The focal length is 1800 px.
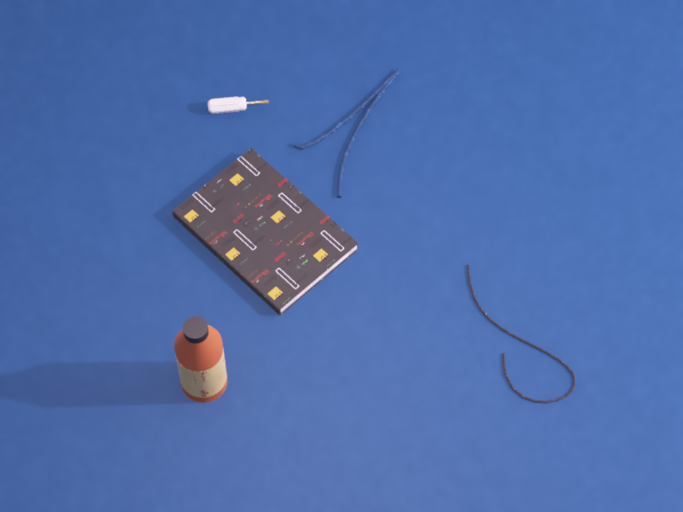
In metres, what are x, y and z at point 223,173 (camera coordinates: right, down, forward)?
(-0.157, -0.109, 2.398)

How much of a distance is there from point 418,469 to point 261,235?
0.379 m

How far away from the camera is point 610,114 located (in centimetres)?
246.0

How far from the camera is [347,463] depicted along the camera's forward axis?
220.7 cm

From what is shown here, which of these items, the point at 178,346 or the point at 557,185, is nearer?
the point at 178,346

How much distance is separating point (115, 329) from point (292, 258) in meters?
0.244

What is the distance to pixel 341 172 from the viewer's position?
241.0 cm

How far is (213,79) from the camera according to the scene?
8.178 feet

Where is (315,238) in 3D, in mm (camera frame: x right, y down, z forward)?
(-34, -23, 2347)

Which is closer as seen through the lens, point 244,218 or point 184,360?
point 184,360

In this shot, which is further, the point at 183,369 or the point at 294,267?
the point at 294,267

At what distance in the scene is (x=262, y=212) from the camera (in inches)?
93.22

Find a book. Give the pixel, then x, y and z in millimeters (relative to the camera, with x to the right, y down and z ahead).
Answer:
(265, 230), at (-99, -33, 2353)

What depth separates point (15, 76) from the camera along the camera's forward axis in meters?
2.497

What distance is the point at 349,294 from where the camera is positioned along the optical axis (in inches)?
91.49

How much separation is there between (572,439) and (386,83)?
0.577 metres

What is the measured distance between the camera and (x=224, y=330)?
2.299m

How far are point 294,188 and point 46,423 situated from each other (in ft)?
1.480
